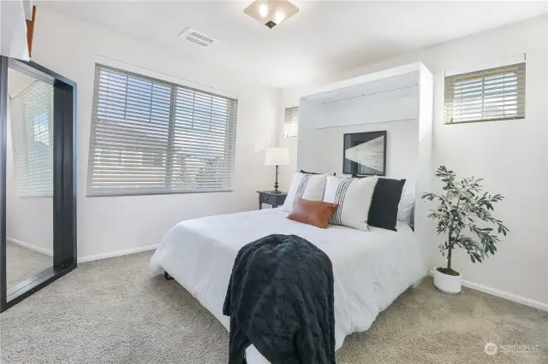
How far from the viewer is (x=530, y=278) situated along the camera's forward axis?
2.20 m

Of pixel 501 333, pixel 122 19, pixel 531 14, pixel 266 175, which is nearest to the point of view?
pixel 501 333

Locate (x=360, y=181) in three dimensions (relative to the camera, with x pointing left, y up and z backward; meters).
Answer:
(-0.81, 0.00, -2.38)

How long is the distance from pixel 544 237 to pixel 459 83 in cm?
158

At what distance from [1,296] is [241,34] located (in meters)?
3.00

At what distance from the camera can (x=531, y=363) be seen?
1.47 m

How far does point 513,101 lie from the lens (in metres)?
2.30

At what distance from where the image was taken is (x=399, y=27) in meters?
2.45

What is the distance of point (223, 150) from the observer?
3.91 m

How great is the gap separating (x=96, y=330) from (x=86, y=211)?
1547mm

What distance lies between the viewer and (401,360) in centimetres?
145

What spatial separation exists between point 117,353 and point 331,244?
141 centimetres

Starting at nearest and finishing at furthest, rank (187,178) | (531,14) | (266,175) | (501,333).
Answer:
(501,333) → (531,14) → (187,178) → (266,175)

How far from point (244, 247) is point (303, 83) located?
3.27m

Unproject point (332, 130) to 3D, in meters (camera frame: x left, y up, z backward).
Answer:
(-0.83, 0.73, -3.64)

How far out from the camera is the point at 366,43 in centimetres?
277

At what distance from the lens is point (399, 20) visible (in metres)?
2.35

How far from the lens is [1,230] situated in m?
1.83

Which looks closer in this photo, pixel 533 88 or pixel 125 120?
pixel 533 88

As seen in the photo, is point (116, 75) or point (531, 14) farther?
point (116, 75)

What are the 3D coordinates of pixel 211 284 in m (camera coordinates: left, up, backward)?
(0.41, -0.68, -1.68)

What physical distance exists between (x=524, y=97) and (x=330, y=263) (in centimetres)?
234

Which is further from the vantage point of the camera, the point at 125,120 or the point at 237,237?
the point at 125,120
